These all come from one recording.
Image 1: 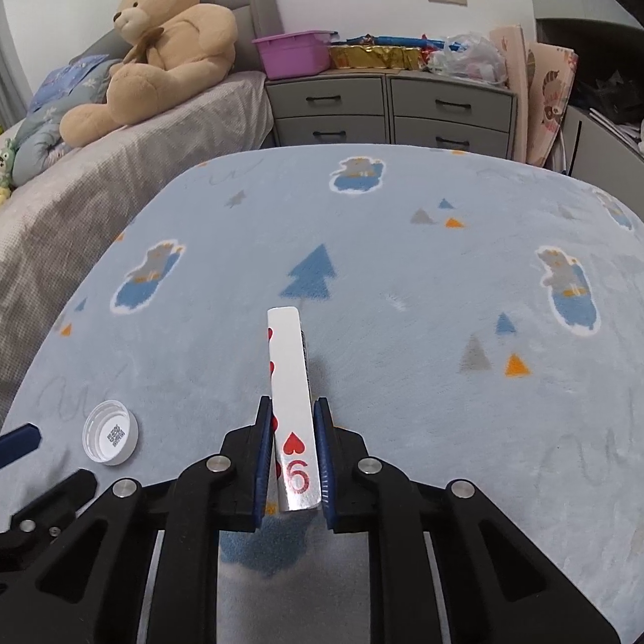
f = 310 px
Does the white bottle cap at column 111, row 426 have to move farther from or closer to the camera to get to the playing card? Closer.
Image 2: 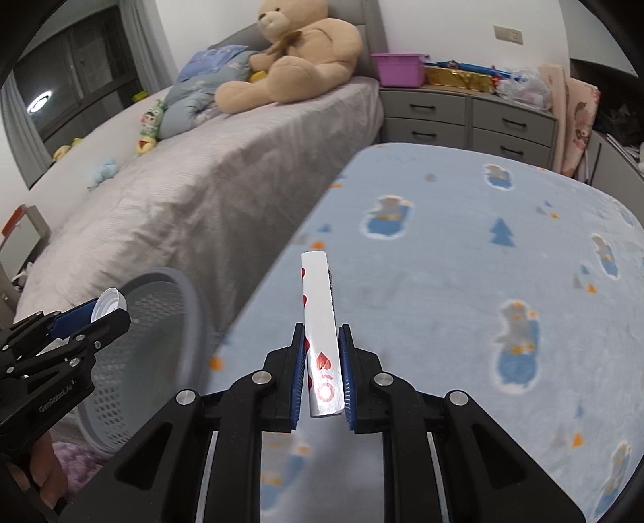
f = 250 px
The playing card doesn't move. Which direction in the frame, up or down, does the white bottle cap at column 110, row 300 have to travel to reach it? Down.
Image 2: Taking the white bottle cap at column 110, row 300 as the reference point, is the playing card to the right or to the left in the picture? Right.
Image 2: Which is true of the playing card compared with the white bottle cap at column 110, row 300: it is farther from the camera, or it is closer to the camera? Closer.
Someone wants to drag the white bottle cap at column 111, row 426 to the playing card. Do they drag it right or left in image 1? Right.
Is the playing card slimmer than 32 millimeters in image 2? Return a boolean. True
